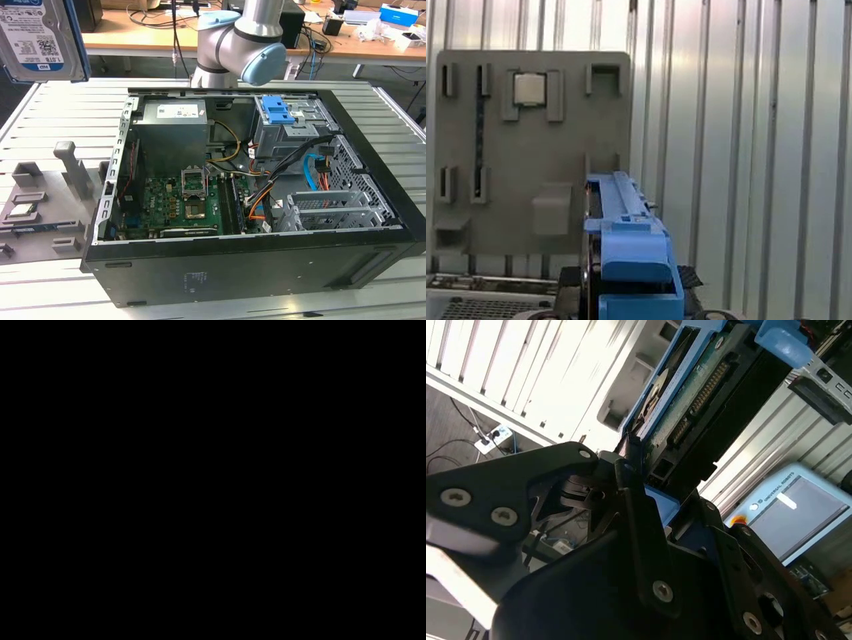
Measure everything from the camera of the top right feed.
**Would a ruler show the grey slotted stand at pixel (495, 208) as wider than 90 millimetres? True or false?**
True.

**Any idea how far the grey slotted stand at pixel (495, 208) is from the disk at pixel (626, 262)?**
Close to 0.401 metres.

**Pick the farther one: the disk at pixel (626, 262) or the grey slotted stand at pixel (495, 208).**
the grey slotted stand

